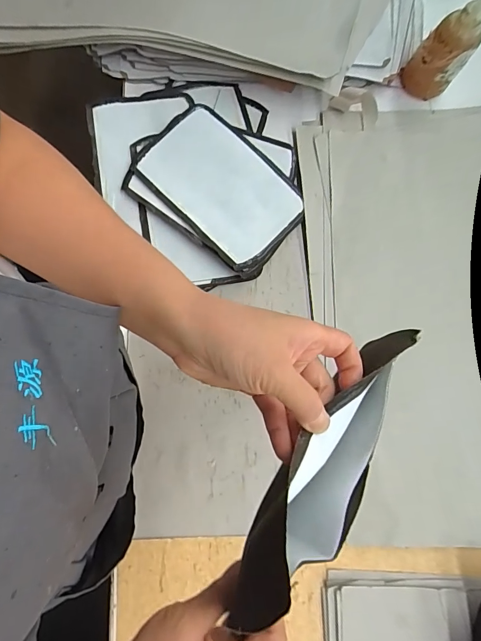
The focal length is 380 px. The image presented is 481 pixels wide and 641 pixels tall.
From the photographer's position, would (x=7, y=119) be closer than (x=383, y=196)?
Yes

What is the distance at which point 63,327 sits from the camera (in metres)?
0.194

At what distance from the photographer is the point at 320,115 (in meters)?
0.558

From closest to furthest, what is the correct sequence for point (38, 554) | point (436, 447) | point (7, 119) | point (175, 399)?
point (38, 554) < point (7, 119) < point (175, 399) < point (436, 447)

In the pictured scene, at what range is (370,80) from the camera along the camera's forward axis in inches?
21.48

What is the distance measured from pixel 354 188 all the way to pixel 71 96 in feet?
1.480

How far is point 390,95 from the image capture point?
56.5 centimetres

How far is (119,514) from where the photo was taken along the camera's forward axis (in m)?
0.405

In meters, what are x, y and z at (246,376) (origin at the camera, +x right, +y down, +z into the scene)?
(0.002, 0.031, 0.212)

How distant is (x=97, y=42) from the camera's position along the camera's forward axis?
1.676 feet

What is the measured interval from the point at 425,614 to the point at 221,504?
26.1 centimetres

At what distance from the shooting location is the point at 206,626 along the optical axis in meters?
0.238

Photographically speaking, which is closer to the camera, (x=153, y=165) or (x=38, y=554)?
(x=38, y=554)

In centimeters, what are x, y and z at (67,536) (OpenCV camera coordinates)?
(-10.2, 12.6, 21.3)

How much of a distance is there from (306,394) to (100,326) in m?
0.123

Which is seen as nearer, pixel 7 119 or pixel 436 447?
pixel 7 119

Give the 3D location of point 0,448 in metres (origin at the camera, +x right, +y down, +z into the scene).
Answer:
(-0.093, 0.050, 0.138)

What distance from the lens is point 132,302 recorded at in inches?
9.05

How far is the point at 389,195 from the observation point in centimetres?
53.9

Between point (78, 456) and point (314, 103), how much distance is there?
0.545 meters

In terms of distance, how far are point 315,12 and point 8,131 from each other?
2.887 feet

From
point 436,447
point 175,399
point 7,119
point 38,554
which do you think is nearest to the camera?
point 38,554

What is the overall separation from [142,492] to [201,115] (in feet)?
1.655
